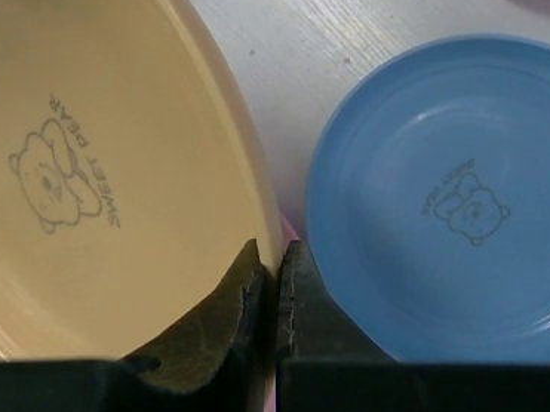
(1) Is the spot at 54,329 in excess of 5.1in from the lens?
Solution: Yes.
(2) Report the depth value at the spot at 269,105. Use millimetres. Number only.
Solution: 379
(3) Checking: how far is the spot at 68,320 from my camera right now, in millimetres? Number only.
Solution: 206
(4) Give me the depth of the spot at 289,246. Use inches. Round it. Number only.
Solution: 5
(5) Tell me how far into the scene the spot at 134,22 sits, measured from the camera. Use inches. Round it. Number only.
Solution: 6
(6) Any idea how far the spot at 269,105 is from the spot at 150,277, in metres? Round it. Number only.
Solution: 0.22
